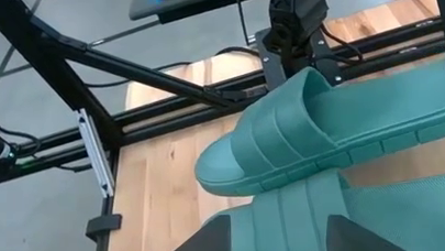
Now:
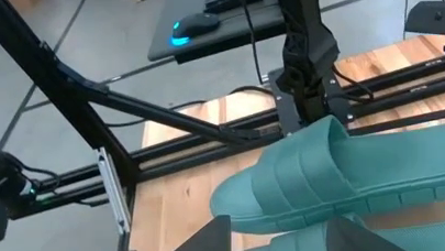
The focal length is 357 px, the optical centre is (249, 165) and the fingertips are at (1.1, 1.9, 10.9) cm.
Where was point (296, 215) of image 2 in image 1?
[278, 173]
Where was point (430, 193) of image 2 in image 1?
[412, 136]
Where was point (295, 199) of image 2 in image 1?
[275, 157]
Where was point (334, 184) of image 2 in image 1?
[313, 138]
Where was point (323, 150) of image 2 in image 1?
[298, 102]
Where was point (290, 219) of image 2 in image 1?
[273, 178]
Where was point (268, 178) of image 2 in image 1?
[247, 138]
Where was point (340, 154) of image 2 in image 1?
[321, 107]
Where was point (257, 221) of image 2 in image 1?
[240, 184]
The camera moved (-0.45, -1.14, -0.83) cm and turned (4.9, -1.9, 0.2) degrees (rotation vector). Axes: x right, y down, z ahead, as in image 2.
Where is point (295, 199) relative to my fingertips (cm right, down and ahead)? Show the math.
Match in image 1: (275, 157)
Lens distortion: small
Without the rotation = (275, 157) rotated by (-4.9, 1.9, -0.2) degrees = (287, 187)
Parallax in y = 187 - 199 = -12 px
Pixels from centre = 187 - 165 = 22 px
Depth = (focal length * move down - pixels from centre * move ahead) / parallax = (357 * (-1.14) - 22 * (-0.83)) / (-12) = (-406.98 - (-18.26)) / (-12) = -388.72 / (-12) = 32.4 cm
Right of the camera = (x - centre x) * depth / focal length = (295 - 249) * 32.4 / 357 = 4.2 cm
Down from the camera = (y - centre y) * depth / focal length = (199 - 165) * 32.4 / 357 = 3.1 cm
From the fingertips = (right, down, depth) - fingertips = (4.2, 3.1, 32.4) - (1.1, 1.9, 10.9) = (3.1, 1.2, 21.5) cm
If I closed now, would that point be between the fingertips? no
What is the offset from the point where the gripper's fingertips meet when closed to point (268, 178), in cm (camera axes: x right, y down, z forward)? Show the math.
Match in image 1: (247, 138)
Lens distortion: small, but the point shifts too little to triangulate reliably
Depth by eye ≈ 33.8 cm
Right of the camera = (x - centre x) * depth / focal length = (268 - 249) * 33.8 / 357 = 1.8 cm
Down from the camera = (y - centre y) * depth / focal length = (178 - 165) * 33.8 / 357 = 1.2 cm
From the fingertips = (right, down, depth) - fingertips = (1.8, 1.2, 33.8) - (1.1, 1.9, 10.9) = (0.7, -0.7, 22.9) cm
If I closed now, would that point be between the fingertips? no
